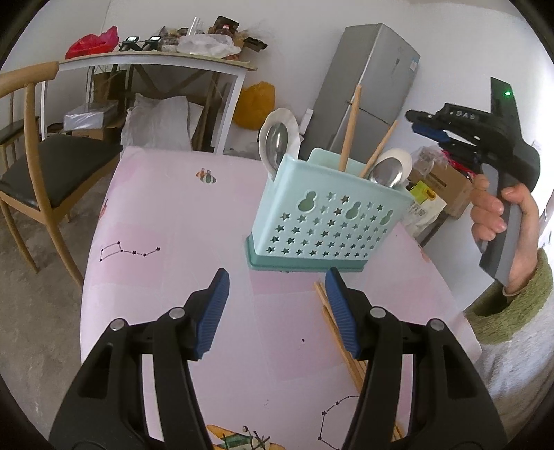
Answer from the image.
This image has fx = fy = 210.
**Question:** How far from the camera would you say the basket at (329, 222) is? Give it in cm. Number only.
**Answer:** 23.1

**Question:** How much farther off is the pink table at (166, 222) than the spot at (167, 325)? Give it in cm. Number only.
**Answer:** 19.5

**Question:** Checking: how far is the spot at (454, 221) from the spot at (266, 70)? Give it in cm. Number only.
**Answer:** 209.0

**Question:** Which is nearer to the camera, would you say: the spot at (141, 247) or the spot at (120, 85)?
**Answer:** spot at (141, 247)

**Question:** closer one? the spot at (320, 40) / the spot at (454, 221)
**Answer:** spot at (454, 221)

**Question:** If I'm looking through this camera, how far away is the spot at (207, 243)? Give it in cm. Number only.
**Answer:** 25.8

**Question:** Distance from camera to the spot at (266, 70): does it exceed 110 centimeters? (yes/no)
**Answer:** Yes

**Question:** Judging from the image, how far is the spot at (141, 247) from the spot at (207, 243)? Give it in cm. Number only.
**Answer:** 8.5

